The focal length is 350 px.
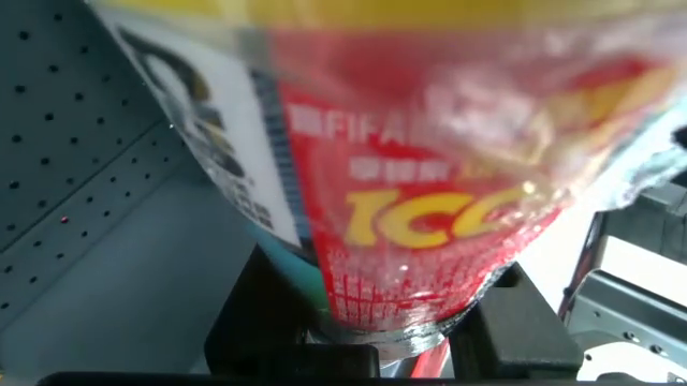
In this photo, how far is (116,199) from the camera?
1.042ft

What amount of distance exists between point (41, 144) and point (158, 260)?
0.403 feet

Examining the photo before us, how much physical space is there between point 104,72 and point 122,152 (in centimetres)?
6.9

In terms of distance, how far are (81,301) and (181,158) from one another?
0.157m

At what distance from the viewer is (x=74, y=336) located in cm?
27.1

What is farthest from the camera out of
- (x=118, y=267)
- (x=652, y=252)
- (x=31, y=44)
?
(x=652, y=252)

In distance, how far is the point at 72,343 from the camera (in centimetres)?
26.8

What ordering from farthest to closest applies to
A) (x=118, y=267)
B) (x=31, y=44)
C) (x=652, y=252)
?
(x=652, y=252), (x=118, y=267), (x=31, y=44)

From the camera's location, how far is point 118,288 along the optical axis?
293 millimetres

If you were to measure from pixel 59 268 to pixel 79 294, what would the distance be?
0.029 m

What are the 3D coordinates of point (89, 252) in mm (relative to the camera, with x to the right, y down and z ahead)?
(-225, 48, 310)

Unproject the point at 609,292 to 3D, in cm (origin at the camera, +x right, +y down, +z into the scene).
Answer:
(29.6, 10.5, 38.9)

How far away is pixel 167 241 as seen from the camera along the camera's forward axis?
317 mm

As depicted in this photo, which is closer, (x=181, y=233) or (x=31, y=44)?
(x=31, y=44)

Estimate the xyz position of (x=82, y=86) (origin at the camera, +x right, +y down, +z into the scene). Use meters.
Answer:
(-0.197, -0.085, 0.264)

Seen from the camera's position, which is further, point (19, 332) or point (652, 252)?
point (652, 252)

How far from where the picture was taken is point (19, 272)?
26.8 cm

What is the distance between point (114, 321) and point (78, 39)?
0.215m

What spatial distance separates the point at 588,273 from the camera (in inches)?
15.53

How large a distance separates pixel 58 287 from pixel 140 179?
4.37 inches

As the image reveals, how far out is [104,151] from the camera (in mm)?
294

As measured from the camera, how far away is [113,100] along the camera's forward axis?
0.940 feet
